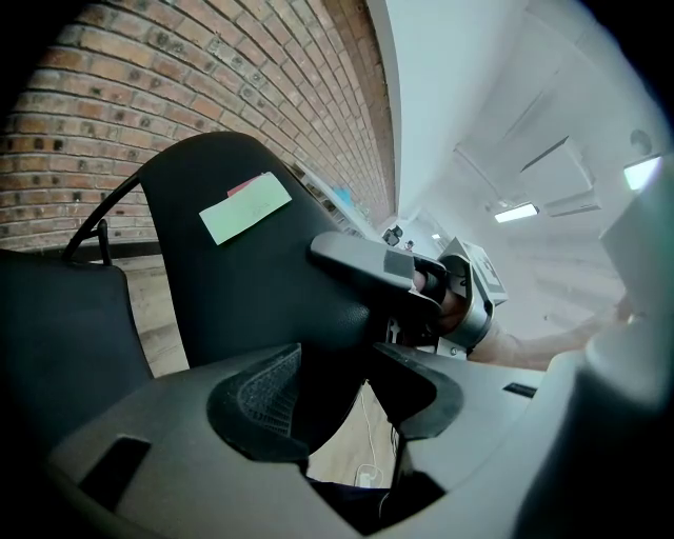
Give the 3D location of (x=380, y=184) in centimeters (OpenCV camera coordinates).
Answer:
(55.9, -99.0, 178.7)

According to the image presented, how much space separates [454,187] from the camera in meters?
2.505

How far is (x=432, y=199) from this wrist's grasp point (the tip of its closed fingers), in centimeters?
374.4

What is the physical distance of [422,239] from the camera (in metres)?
3.429

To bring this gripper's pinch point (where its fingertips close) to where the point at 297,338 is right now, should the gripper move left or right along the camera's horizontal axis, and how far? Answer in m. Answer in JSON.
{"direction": "left", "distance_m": 0.033}

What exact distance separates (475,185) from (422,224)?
53.71 inches

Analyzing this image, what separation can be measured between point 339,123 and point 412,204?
9.853 ft

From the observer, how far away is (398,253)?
103 millimetres

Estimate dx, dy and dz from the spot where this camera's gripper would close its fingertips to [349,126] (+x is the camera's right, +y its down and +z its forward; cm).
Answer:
(7.6, -87.1, 65.1)

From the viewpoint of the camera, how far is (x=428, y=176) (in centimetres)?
213.8

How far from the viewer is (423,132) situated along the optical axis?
1.002 metres

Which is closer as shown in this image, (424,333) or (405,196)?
(424,333)

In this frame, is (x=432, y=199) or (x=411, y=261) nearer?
(x=411, y=261)

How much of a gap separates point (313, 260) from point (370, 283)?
4.1 cm

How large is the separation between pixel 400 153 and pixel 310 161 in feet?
2.752

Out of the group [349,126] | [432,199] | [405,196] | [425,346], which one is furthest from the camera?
[432,199]

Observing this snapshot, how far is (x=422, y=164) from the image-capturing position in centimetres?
162.1

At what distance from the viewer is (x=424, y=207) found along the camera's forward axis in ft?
10.103

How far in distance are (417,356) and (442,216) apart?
3838mm

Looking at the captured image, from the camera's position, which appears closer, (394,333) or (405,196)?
(394,333)

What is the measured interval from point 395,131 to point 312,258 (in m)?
1.328

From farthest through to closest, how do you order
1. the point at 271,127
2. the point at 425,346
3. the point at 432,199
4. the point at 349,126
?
the point at 432,199 > the point at 349,126 > the point at 271,127 > the point at 425,346

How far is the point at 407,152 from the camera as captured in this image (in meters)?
1.151

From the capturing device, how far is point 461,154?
184.5cm

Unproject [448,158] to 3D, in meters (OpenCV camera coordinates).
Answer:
(1.878, -1.782, 2.016)

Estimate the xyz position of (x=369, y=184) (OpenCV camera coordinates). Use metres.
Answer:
(0.372, -0.881, 1.606)
